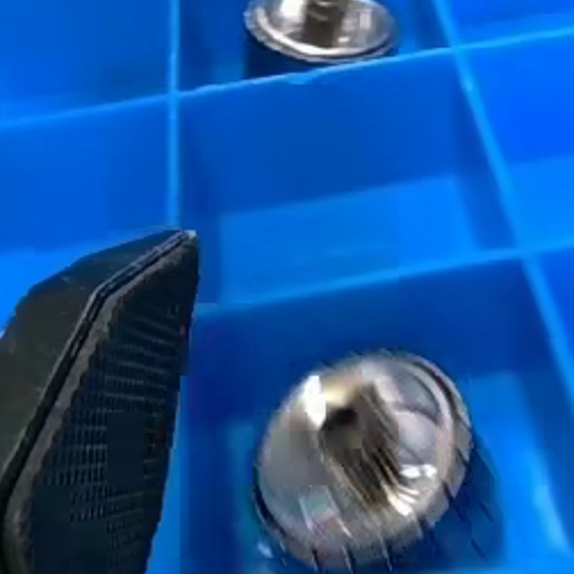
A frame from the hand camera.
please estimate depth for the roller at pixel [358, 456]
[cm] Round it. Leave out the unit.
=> 13
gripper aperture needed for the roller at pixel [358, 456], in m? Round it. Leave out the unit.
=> 0.03
